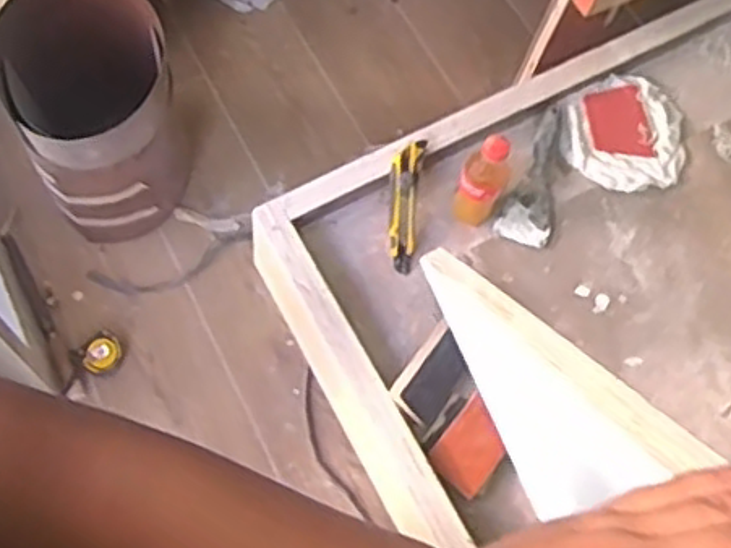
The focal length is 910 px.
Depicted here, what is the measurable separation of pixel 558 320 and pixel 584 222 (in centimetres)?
14.2

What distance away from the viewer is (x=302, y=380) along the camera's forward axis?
1.477m

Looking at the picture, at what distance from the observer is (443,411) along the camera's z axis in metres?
1.123

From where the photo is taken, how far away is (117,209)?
4.667 ft

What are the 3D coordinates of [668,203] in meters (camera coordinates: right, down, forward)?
(0.400, -0.098, 1.251)

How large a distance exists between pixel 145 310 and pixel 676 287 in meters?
0.823

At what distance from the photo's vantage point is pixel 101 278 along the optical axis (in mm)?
1515

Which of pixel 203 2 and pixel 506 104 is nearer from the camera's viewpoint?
pixel 506 104

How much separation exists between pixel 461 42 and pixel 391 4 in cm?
16.0

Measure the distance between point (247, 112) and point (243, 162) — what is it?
14.6 centimetres

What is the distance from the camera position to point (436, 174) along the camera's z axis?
1218mm

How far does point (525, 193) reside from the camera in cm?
122.4

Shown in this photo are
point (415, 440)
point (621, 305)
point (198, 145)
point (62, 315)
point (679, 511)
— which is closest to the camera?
point (679, 511)

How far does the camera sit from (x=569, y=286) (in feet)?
3.928

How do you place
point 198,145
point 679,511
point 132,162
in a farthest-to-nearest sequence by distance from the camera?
1. point 198,145
2. point 132,162
3. point 679,511

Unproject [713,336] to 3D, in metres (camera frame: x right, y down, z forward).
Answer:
(0.428, 0.072, 1.192)

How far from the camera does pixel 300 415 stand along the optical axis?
1.469 metres

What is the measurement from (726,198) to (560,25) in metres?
0.332

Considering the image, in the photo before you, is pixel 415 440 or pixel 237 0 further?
pixel 237 0

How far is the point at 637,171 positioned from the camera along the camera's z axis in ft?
4.100

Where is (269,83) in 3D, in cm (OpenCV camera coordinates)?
(-18.5, -36.7, 170.6)

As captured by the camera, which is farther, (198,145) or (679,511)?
(198,145)

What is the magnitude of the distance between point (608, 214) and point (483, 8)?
65.1 cm
